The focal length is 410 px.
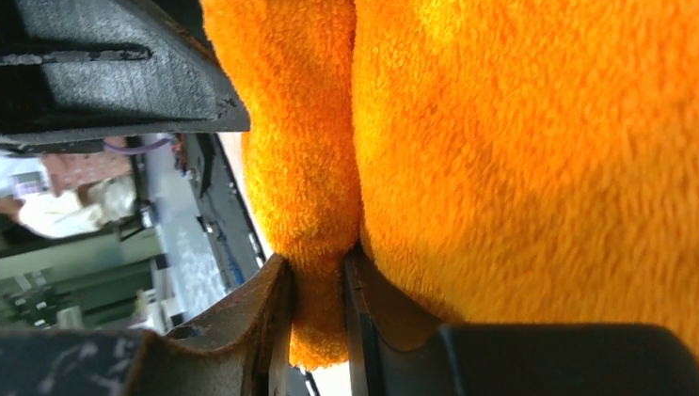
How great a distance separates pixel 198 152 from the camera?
1.086 feet

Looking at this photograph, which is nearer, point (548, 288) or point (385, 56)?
point (548, 288)

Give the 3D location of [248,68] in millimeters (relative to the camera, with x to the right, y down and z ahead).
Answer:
(-27, -34, 106)

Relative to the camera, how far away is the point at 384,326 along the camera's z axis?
0.076 m

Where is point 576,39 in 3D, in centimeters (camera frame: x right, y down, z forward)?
(3.6, -2.5, 6.6)

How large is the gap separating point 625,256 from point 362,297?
5.3 cm

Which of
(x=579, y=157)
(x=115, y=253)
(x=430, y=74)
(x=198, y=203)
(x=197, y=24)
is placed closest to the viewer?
(x=579, y=157)

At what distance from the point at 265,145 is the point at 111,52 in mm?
51

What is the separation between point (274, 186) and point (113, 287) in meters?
5.527

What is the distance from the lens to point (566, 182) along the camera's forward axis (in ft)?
0.227

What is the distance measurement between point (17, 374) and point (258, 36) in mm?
91

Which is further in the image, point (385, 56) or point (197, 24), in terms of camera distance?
point (197, 24)

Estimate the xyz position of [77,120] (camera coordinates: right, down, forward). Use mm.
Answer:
(-86, -24, 124)

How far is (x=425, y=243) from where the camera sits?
93 mm

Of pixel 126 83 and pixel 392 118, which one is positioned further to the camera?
pixel 126 83

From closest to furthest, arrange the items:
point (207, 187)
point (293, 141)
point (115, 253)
point (293, 141) → point (207, 187) → point (115, 253)

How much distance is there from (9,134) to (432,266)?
0.128 metres

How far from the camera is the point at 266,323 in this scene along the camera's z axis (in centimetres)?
8.6

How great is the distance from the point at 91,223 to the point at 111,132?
3291mm

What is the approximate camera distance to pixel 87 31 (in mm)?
109

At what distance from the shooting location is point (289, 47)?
104 millimetres

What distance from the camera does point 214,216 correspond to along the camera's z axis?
1.148 ft

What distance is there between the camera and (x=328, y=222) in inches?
4.65
